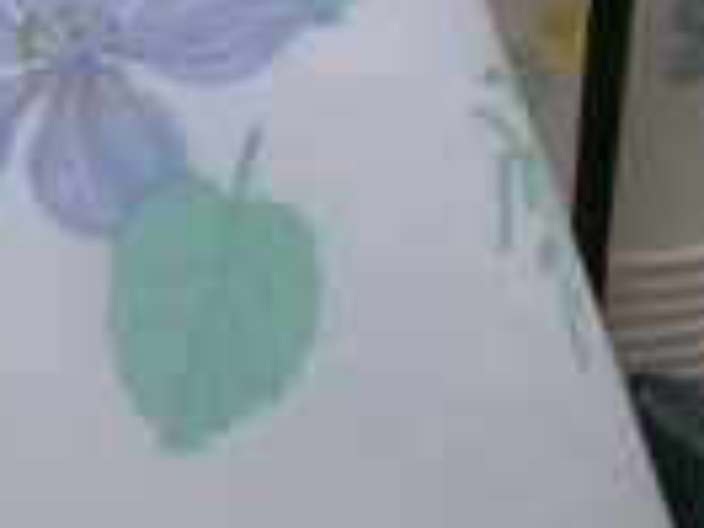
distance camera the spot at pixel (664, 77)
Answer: It's 8.5 in away.
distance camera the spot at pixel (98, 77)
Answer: It's 2.3 in away.
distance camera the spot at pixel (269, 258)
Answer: It's 2.2 in away.
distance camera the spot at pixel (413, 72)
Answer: It's 2.5 in away.
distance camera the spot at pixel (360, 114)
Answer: It's 2.4 in away.
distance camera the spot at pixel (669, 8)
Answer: It's 8.3 in away.
